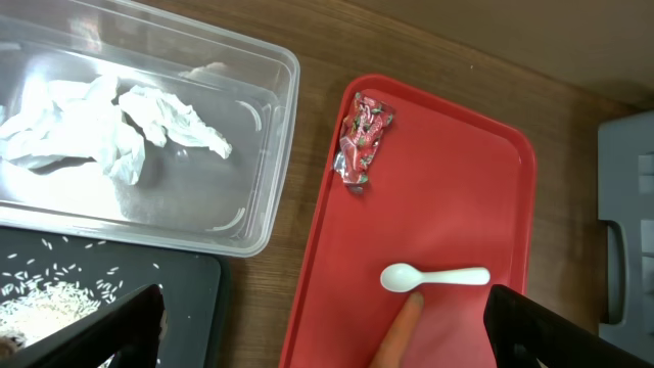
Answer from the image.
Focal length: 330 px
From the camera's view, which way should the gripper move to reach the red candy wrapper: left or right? Right
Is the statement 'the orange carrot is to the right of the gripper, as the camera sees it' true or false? True
